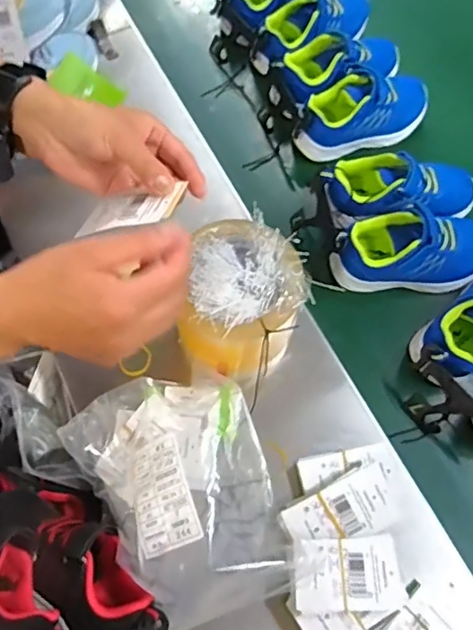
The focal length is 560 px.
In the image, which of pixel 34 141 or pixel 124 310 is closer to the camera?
pixel 124 310

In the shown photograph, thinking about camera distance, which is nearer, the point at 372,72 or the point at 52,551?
the point at 52,551

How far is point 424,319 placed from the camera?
570 mm

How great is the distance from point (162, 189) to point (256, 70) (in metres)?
0.367

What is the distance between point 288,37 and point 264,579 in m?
0.614

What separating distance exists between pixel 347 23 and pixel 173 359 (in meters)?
0.488

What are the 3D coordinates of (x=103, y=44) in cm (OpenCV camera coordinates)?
(-16.6, -33.9, 68.9)

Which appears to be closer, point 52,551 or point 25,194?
point 52,551

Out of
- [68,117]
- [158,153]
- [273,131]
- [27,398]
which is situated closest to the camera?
[68,117]

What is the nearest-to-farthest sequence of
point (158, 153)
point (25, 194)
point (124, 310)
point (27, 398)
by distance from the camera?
point (124, 310)
point (158, 153)
point (27, 398)
point (25, 194)

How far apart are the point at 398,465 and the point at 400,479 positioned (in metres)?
0.012

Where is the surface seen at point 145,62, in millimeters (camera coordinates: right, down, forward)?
(-112, -312, 680)

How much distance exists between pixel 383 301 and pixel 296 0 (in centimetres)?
38.4

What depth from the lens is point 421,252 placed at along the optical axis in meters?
0.539

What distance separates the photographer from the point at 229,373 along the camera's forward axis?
0.514m

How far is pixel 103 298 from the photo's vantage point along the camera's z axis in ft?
1.025

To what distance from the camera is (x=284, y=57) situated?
24.75 inches

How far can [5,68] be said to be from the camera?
41.6 centimetres

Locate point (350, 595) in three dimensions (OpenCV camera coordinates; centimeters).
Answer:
(8.6, 21.3, 43.4)

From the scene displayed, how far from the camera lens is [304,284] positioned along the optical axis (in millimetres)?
440

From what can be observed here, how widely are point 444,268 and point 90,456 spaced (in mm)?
385

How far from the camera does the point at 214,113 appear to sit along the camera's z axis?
0.685 m

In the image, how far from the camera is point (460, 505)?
0.539 meters
